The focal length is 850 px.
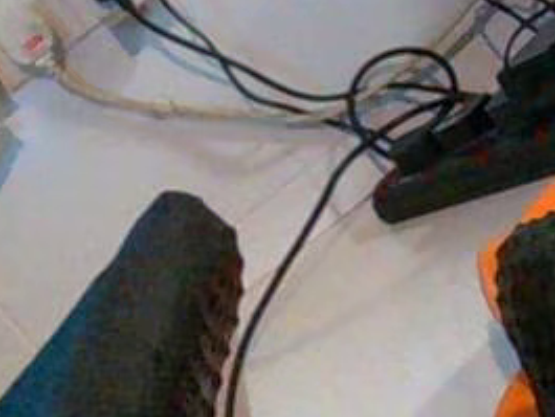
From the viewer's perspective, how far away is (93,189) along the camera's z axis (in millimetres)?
719

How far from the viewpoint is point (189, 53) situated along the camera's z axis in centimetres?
70.1

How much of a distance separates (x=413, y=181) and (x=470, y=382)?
228 millimetres

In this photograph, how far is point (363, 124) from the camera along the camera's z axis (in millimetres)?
705

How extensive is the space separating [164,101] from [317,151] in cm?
13.4

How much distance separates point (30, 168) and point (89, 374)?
675 millimetres

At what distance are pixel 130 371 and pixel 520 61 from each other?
44.4 cm

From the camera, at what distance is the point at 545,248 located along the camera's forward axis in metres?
0.096

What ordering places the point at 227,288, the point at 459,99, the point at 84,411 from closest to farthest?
1. the point at 84,411
2. the point at 227,288
3. the point at 459,99

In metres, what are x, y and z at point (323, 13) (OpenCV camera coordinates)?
(0.038, -0.163, 0.696)

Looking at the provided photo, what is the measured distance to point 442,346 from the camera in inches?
16.83

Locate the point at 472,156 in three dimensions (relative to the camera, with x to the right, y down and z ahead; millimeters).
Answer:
(124, -34, 537)

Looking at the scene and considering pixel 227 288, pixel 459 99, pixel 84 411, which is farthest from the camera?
pixel 459 99

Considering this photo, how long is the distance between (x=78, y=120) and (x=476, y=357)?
17.00 inches

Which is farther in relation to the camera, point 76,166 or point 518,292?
point 76,166

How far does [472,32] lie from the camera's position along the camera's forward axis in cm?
70.1

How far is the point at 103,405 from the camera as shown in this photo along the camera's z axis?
6.7 cm

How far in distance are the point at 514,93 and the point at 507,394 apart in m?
0.229

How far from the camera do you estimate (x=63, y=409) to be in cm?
6.7

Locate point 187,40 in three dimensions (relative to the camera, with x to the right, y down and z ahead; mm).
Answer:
(-75, -139, 698)

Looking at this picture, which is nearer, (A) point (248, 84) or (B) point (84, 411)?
(B) point (84, 411)

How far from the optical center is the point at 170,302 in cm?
8.1

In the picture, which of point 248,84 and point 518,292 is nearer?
point 518,292
